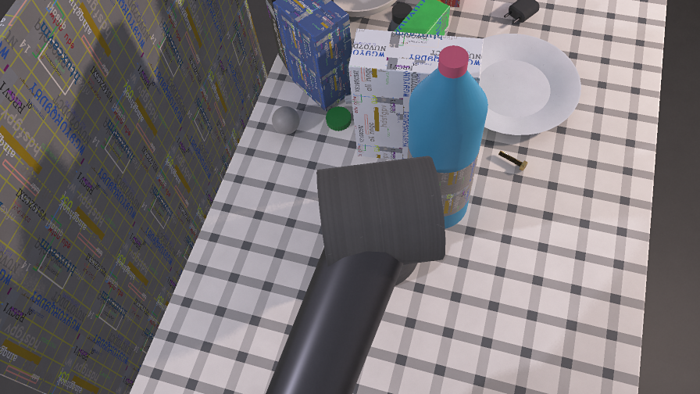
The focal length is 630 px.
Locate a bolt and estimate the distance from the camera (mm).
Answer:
(514,160), 927 mm

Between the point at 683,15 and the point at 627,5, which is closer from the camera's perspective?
the point at 627,5

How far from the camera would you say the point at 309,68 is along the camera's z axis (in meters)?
0.941

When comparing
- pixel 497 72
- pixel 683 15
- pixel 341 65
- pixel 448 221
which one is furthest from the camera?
pixel 683 15

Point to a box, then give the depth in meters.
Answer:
(316, 48), 0.877 meters

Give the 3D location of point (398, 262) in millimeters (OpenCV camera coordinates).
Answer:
(43, 57, 555)

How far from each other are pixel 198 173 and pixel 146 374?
0.734m

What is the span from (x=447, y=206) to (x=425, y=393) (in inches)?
9.39

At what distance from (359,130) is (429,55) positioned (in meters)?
0.167

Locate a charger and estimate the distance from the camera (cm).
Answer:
(523, 10), 105.1 cm

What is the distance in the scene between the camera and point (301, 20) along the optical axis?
34.44 inches

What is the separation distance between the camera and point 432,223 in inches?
20.87

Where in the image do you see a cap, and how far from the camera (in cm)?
(338, 118), 98.4 cm

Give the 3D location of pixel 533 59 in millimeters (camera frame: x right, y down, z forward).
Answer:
(295, -222, 1020)

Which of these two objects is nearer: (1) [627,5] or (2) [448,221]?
(2) [448,221]

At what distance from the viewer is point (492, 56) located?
102.7cm

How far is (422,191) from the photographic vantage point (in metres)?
0.531

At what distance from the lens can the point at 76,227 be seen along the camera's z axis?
1072mm

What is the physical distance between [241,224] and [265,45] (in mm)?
1370

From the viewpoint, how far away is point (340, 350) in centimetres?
53.7

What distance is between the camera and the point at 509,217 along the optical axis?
895 mm
